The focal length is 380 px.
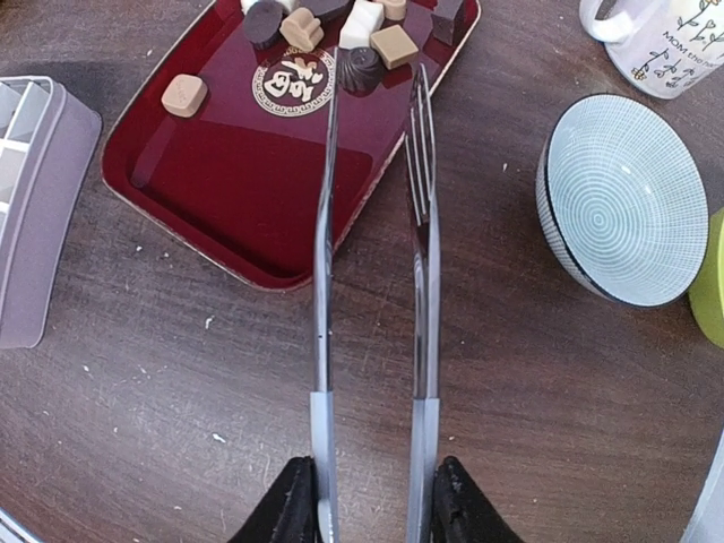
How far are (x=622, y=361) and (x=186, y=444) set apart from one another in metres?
0.277

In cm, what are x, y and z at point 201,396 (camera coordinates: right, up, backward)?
(-9.6, -7.5, -20.1)

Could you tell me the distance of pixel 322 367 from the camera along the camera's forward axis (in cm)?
8.9

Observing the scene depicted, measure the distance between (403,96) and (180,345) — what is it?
0.200 metres

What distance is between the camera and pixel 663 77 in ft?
0.630

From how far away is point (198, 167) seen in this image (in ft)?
0.699

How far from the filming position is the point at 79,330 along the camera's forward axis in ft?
0.668

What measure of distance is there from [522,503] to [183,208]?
0.902 feet

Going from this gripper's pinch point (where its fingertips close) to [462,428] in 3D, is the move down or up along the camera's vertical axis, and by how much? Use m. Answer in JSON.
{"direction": "down", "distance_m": 0.036}

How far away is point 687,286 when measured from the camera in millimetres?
149

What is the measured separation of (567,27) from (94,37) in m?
0.388

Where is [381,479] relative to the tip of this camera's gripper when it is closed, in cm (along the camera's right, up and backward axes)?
(0.7, -6.6, -10.4)

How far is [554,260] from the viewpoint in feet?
0.688

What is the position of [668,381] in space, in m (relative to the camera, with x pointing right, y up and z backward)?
(0.209, -0.079, -0.201)

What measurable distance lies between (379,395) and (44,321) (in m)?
0.236

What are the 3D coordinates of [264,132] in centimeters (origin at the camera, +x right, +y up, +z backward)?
(-6.2, 8.1, -21.5)

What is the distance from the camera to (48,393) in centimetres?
19.8

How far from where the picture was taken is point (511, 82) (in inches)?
8.75

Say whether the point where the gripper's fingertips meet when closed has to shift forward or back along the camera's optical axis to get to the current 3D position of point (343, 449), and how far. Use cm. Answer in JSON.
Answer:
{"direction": "forward", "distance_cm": 10.6}

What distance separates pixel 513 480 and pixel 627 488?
96 mm

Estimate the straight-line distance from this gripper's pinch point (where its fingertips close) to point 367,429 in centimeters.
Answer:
11.3

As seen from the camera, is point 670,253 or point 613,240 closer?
point 670,253

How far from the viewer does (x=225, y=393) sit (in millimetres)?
201

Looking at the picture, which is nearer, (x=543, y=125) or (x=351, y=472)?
(x=351, y=472)

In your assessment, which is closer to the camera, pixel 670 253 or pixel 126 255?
pixel 670 253
